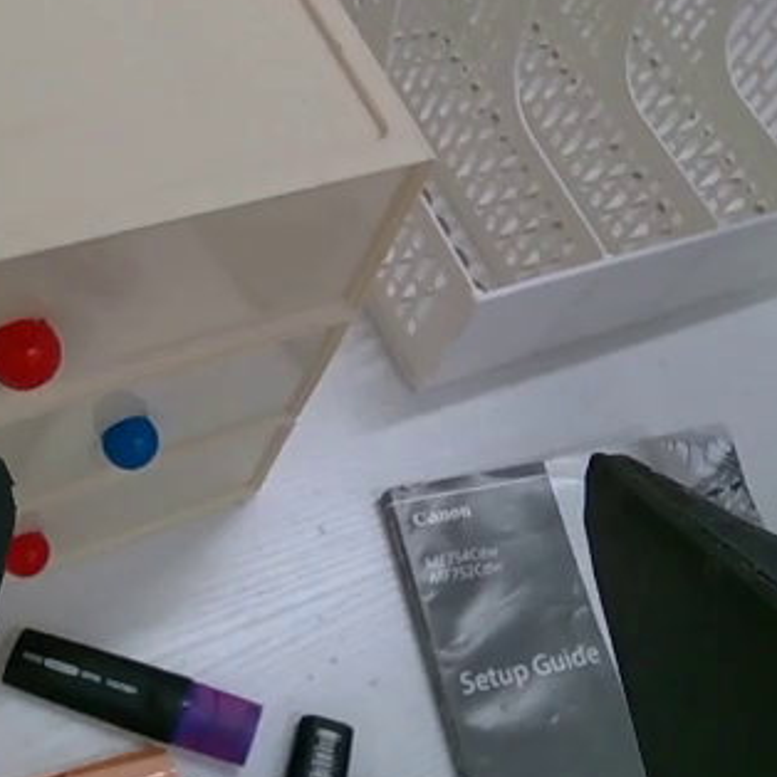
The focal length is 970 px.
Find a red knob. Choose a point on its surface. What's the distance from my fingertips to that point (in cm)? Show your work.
Where the fingertips would meet: at (290, 476), depth ≈ 14.9 cm
Red knob: at (21, 355), depth ≈ 24.0 cm
Ahead = object depth - fingertip depth = 24.0 - 14.9 = 9.1 cm
Right of the fingertips ≈ -7.1 cm
Down from the fingertips ≈ -2.0 cm
Straight-line distance = √(ahead² + right² + down²) = √(9.1² + (-7.1)² + (-2.0)²) = 11.7 cm
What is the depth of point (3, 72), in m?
0.24
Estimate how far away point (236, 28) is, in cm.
26.6
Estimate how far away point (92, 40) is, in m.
0.25
